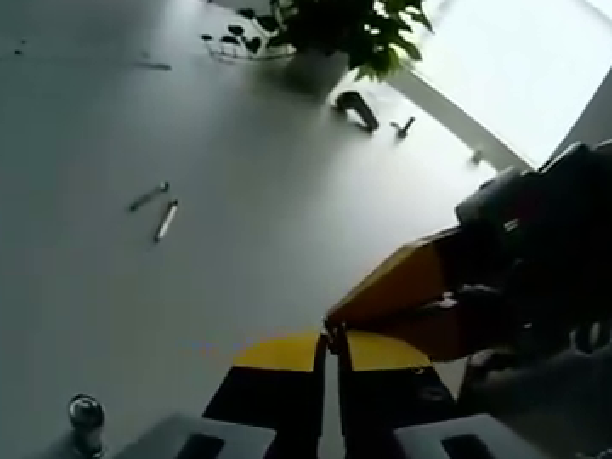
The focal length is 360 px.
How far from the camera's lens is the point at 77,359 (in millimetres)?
161

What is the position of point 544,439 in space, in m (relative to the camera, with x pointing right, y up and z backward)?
(0.185, -0.180, -0.208)

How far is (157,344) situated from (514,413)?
0.29 meters

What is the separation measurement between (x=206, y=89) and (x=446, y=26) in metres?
2.23

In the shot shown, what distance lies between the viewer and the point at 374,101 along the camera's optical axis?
1.19 meters

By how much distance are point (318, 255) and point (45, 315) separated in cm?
25.2

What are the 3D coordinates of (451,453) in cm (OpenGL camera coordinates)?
(2.7, -4.6, -5.7)

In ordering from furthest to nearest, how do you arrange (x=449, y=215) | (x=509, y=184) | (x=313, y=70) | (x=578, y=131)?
(x=578, y=131)
(x=313, y=70)
(x=449, y=215)
(x=509, y=184)

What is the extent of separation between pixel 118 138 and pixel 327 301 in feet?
0.82

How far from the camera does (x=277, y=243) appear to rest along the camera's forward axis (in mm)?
336

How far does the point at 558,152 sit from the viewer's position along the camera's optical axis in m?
1.86

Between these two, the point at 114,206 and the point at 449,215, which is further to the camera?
the point at 449,215

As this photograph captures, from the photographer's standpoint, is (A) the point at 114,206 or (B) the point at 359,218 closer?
(A) the point at 114,206

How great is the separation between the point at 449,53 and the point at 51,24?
7.774 ft

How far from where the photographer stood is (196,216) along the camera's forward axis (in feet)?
0.99

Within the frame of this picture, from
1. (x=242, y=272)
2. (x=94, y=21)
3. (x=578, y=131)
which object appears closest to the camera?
(x=242, y=272)

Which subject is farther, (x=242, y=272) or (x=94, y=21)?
(x=94, y=21)

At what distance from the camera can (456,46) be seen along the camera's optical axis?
2.06m

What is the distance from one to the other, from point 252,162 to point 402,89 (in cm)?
222.3

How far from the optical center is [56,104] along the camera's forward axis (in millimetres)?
286

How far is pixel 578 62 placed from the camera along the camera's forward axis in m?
1.64

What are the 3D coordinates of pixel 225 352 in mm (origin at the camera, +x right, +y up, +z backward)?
(-53, -81, -223)

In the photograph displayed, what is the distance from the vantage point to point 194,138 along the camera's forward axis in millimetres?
389
